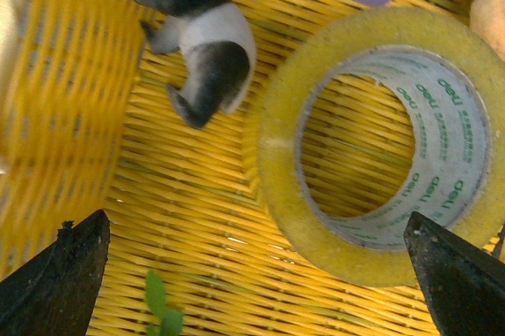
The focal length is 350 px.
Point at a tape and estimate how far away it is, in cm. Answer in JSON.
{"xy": [438, 68], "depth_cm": 14.0}
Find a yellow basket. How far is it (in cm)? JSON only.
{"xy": [66, 114], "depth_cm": 14.0}
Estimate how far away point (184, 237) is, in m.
0.178
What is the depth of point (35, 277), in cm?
7.2
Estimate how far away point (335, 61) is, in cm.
13.2
